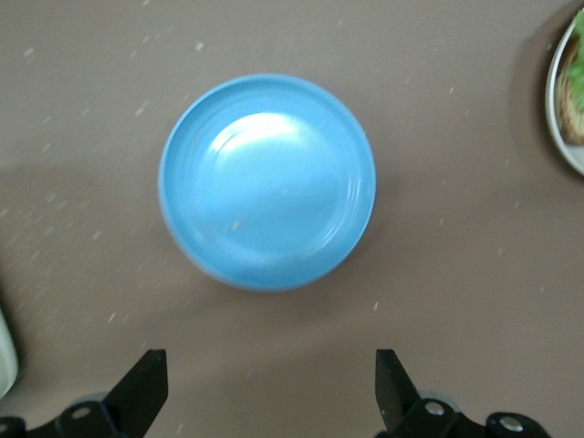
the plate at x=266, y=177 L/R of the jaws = left
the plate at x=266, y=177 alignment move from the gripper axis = left by 17 mm and up by 90 mm
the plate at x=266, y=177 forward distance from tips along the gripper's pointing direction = 188 mm
